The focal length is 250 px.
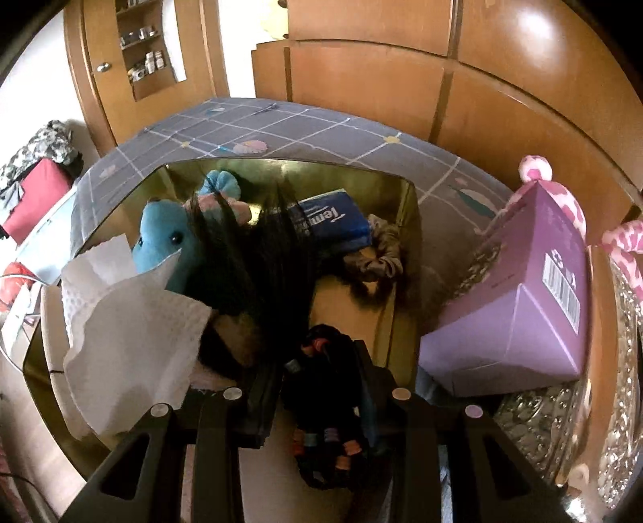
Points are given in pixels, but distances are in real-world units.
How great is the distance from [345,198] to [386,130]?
27.5 centimetres

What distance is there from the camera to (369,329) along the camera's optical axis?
16.6 cm

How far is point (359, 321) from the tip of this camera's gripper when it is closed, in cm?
5.1

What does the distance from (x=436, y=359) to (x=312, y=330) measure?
0.247 feet

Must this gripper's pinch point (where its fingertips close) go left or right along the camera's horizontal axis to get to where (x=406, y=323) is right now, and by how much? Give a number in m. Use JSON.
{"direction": "right", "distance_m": 0.049}

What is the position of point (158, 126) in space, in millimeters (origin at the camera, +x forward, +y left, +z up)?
(493, 448, 438)

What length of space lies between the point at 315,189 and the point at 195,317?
6.62 inches

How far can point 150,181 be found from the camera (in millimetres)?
220

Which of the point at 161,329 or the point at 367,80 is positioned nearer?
the point at 161,329

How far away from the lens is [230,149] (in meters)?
0.33

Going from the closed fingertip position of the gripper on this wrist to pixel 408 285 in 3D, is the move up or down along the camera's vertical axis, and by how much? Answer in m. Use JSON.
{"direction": "up", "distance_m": 0.034}

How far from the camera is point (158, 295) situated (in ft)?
0.29

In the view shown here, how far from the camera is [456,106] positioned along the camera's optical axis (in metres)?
0.28

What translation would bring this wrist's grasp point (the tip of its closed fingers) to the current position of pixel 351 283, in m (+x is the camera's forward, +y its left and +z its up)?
(0.056, -0.025, 0.034)

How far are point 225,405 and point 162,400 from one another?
0.04 meters

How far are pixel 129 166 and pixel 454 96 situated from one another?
2.012 feet

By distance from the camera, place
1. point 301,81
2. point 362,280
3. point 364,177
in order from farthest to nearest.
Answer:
point 301,81 > point 364,177 > point 362,280

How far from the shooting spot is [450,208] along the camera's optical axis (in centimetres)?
23.6

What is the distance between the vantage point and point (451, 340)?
4.18 inches

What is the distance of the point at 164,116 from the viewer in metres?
1.15

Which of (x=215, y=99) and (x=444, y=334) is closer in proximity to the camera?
(x=444, y=334)

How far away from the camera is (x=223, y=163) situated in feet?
0.73

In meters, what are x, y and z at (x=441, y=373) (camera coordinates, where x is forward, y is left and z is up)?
(0.128, -0.075, -0.056)

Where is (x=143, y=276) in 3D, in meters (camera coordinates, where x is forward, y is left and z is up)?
(0.095, 0.080, 0.002)

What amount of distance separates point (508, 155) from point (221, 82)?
189.5 cm

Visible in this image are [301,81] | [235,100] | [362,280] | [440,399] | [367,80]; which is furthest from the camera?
[235,100]

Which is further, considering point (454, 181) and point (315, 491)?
point (454, 181)
